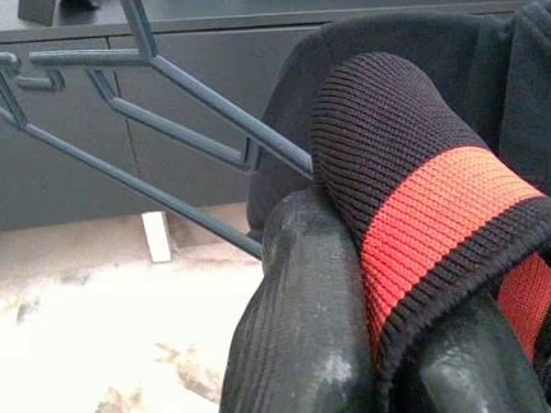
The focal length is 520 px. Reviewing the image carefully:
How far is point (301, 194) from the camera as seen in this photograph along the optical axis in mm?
92

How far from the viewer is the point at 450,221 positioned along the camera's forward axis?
61mm

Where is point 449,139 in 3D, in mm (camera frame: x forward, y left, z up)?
(71, -25, 9)

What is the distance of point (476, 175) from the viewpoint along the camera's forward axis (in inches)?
2.55

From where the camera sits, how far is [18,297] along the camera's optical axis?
1.072 metres

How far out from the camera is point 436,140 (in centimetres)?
7.1

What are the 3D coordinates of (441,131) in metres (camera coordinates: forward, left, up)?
(0.073, -0.024, 0.011)

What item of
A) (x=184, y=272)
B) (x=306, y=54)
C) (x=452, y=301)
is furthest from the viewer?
(x=184, y=272)

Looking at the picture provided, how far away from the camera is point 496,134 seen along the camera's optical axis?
0.845 feet

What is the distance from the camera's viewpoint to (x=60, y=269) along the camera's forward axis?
3.682 ft

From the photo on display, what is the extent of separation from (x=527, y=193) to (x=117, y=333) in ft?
3.379

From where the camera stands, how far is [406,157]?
7.1cm

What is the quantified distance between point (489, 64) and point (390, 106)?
0.649 feet

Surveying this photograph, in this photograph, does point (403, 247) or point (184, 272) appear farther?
point (184, 272)

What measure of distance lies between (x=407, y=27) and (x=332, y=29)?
0.135 feet

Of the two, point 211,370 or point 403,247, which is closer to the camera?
point 403,247

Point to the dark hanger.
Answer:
[163, 116]
